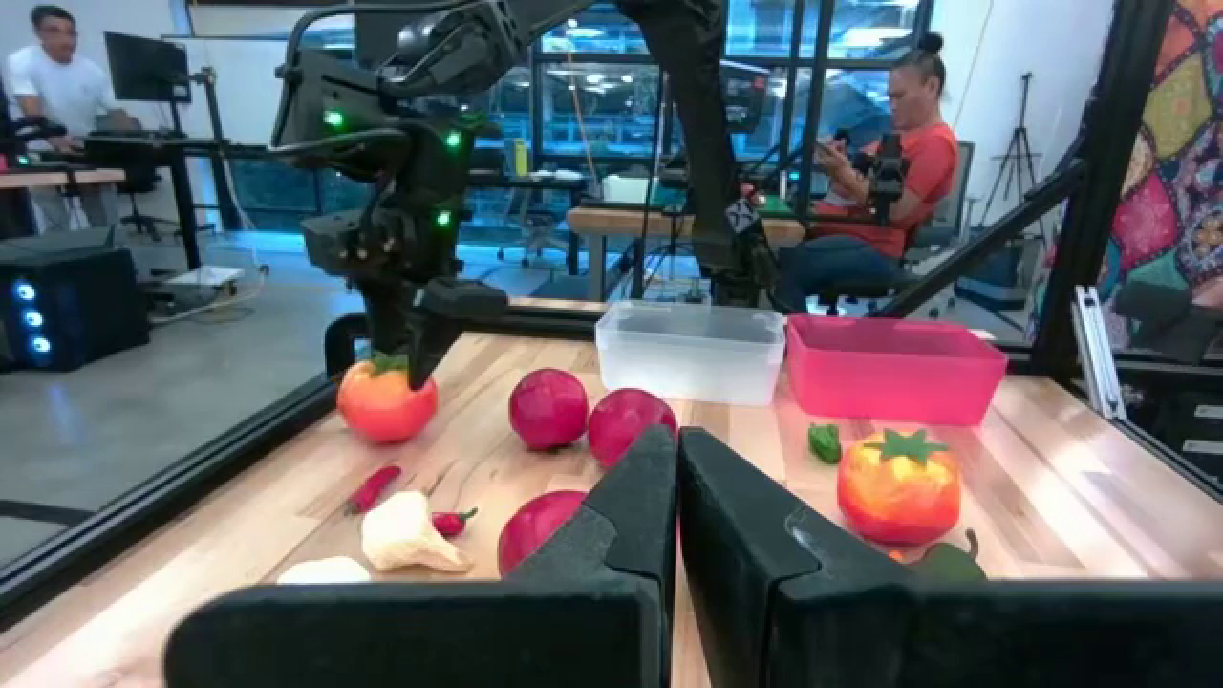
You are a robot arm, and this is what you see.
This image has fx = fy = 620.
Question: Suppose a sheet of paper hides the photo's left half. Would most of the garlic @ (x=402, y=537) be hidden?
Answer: yes

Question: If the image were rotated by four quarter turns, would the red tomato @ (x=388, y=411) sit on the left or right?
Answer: left

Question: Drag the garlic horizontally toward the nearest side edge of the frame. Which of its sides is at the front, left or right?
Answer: left

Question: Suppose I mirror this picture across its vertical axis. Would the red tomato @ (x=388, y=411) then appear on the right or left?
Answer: right

